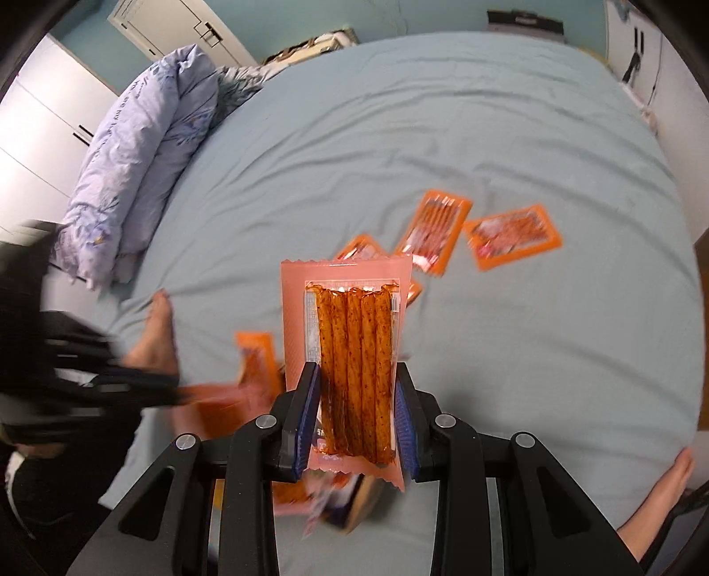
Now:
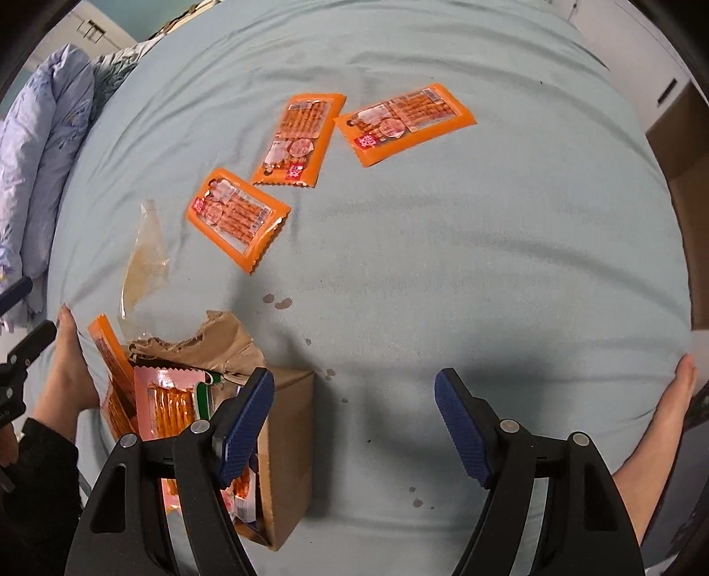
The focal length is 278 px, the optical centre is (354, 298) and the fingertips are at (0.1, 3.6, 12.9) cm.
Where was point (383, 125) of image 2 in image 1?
[497, 239]
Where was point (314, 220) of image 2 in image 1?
[437, 304]
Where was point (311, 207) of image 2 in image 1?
[436, 292]
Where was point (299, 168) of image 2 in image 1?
[432, 259]
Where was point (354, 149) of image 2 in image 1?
[474, 254]
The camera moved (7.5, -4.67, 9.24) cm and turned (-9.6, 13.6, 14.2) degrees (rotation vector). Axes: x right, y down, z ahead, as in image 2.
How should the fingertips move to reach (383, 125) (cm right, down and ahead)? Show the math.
In image 1: (497, 239)
Lens distortion: too large to triangulate
Estimated depth ≈ 17.9 cm
Right of the camera ≈ 2.2 cm
Down from the camera ≈ -13.0 cm
Offset = (right, down, depth) - fingertips = (2.2, -13.0, 17.9) - (0.1, 3.6, 12.9) = (2.1, -16.6, 5.0) cm
Would the fingertips close on that exact spot? no
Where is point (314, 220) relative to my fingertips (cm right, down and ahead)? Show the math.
In image 1: (437, 304)
Lens distortion: too large to triangulate
Estimated depth ≈ 18.1 cm
Right of the camera ≈ -2.7 cm
Down from the camera ≈ -5.2 cm
Offset = (right, down, depth) - fingertips = (-2.7, -5.2, 18.1) - (0.1, 3.6, 12.9) = (-2.8, -8.8, 5.2) cm
Would the fingertips close on that exact spot? no
